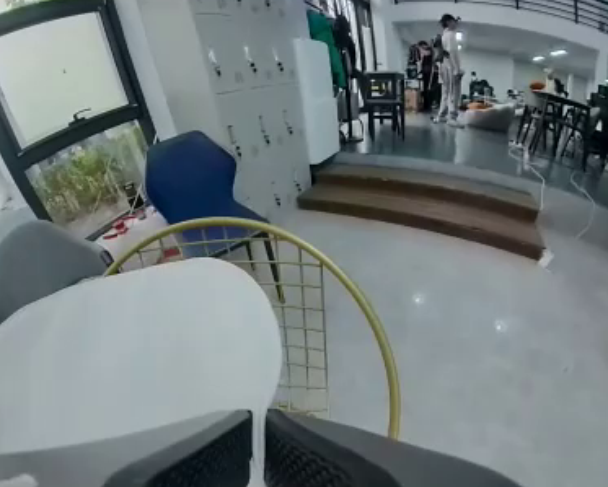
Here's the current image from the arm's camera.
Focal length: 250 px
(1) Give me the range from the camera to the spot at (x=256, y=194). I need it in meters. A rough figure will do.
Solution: Roughly 1.61m
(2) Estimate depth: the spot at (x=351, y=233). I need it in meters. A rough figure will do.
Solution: Roughly 1.68m
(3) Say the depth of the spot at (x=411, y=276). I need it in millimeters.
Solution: Roughly 1275mm
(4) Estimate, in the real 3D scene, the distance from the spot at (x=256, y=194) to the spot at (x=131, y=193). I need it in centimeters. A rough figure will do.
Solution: Roughly 81cm
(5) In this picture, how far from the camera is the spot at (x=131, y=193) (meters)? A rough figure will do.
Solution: Roughly 1.33m
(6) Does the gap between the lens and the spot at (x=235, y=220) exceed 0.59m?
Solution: No
